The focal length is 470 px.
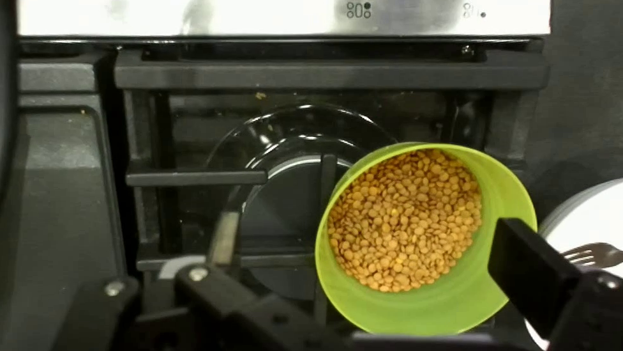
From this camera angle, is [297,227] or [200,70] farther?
[297,227]

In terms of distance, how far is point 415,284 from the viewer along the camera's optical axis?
0.302m

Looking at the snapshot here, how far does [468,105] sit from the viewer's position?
329mm

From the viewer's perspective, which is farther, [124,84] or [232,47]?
[232,47]

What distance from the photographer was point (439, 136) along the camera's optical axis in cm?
36.1

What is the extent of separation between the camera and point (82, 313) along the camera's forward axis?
94 millimetres

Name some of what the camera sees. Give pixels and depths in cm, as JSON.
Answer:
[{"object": "black stove grate", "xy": [283, 75], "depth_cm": 26.2}, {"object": "small round yellowish-green plastic bowl", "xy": [432, 308], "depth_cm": 28.8}]

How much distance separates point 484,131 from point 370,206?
10.2 centimetres

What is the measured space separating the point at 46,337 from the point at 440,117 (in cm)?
31.8

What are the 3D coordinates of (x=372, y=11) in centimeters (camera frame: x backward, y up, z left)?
(-28.2, 9.7, -3.6)

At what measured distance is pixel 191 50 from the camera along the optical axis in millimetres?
276

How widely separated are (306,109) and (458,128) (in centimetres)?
11.0

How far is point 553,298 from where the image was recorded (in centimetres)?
13.1

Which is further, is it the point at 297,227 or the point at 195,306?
the point at 297,227

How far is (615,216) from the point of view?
0.398m

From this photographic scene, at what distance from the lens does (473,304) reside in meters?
0.279

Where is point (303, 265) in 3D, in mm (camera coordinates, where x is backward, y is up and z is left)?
(-306, -59, 6)

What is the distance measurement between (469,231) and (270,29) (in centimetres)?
17.3
